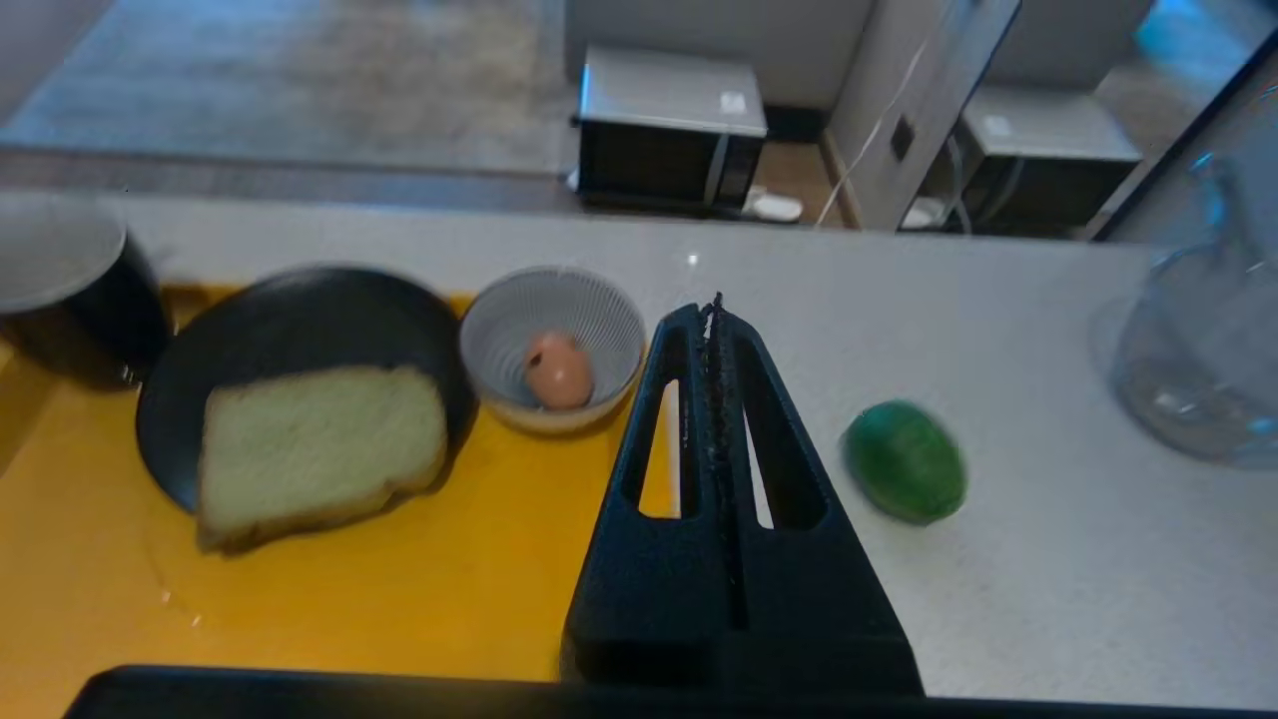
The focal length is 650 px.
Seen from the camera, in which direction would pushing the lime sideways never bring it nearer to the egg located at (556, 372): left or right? right
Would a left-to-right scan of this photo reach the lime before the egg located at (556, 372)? no
